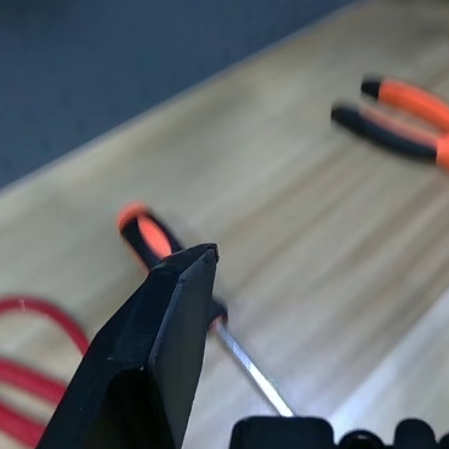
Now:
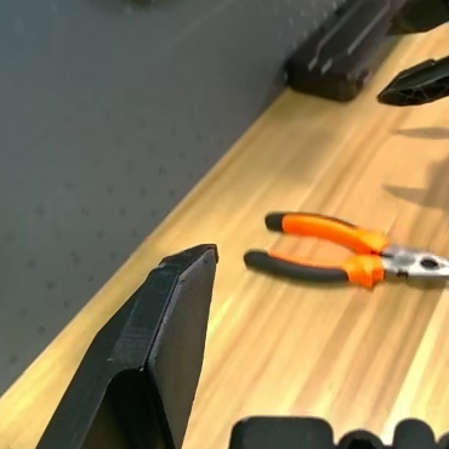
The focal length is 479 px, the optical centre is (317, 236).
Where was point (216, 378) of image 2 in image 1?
[274, 207]
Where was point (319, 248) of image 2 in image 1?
[413, 122]
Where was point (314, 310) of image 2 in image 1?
[391, 177]
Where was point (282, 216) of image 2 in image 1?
[381, 81]
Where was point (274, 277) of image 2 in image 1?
[358, 136]
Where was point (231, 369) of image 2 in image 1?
[291, 204]
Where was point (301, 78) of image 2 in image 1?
out of view
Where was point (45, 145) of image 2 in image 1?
out of view
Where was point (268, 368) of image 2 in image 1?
[330, 215]
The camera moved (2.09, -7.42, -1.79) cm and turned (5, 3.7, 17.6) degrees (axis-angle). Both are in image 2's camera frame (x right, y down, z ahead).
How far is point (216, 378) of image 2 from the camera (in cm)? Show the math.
Same point in image 1: (274, 207)
Lens distortion: small
With the camera's turn undone = (274, 207) rotated by (-5, -3.7, -17.6) degrees = (243, 267)
Parallax in y = 267 - 378 = -111 px
Pixels from centre = 267 - 236 = 31 px
Depth = (focal length · move down - pixels from centre · move ahead) / parallax = (479 · (-7.42) - 31 · (-1.79)) / (-111) = (-3554.18 - (-55.49)) / (-111) = -3498.69 / (-111) = 31.5 cm
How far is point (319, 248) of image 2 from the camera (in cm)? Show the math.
Same point in image 1: (413, 122)
Lens distortion: small
With the camera's turn undone = (413, 122) rotated by (-5, -3.7, -17.6) degrees = (349, 147)
Parallax in y = 147 - 248 = -101 px
Pixels from centre = 147 - 236 = -89 px
Depth = (focal length · move down - pixels from centre · move ahead) / parallax = (479 · (-7.42) - (-89) · (-1.79)) / (-101) = (-3554.18 - 159.31) / (-101) = -3713.49 / (-101) = 36.8 cm
